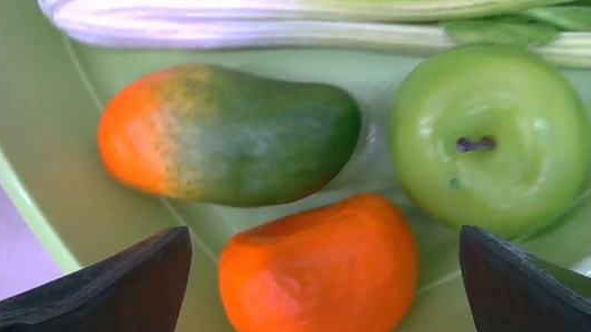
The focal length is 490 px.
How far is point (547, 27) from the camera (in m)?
0.21
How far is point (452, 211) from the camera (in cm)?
18.7
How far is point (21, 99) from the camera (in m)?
0.22
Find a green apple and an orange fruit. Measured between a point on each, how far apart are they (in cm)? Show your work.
Green apple: at (488, 129), depth ≈ 18.4 cm
Orange fruit: at (319, 268), depth ≈ 18.3 cm
Difference in the image plane ≈ 8.2 cm
Depth difference = 18.4 - 18.3 = 0.1 cm
Distance = sqrt(difference in the image plane^2 + depth difference^2) = sqrt(8.2^2 + 0.1^2) = 8.2 cm
